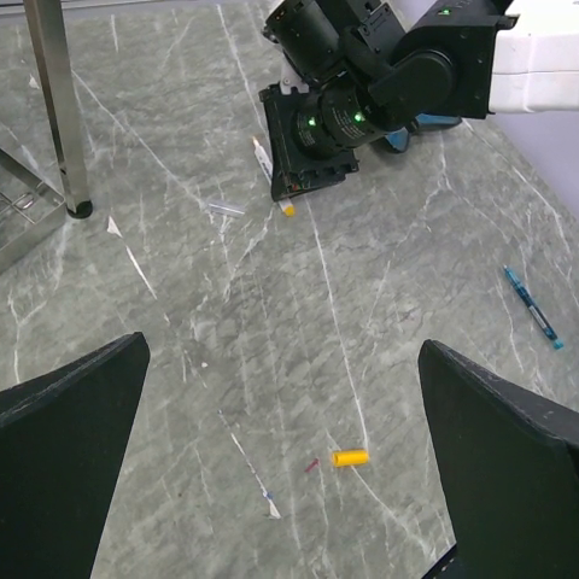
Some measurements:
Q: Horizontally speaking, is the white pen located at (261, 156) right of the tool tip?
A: no
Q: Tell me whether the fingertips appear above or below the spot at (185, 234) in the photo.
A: below
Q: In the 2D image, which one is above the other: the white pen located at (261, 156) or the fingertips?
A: the white pen located at (261, 156)
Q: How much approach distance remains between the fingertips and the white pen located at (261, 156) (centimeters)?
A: 39.4 centimeters
